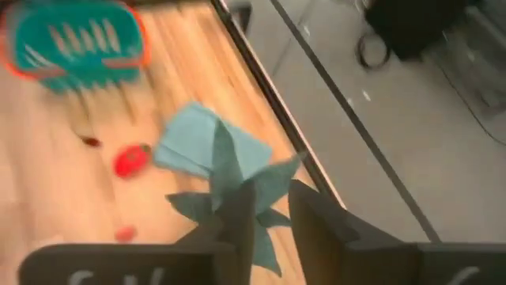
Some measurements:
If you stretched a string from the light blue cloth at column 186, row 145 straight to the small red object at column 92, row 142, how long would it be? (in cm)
Straight line: 17.9 cm.
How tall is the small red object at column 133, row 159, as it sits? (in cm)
Its top is 3.8 cm up.
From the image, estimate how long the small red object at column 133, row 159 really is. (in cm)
That's around 7.7 cm.
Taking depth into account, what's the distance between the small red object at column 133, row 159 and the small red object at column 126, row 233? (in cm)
It's about 13.0 cm.
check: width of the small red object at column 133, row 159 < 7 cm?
Yep.
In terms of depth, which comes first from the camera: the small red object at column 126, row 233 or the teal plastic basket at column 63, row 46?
That would be the small red object.
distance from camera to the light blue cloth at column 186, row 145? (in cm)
52.7 cm.
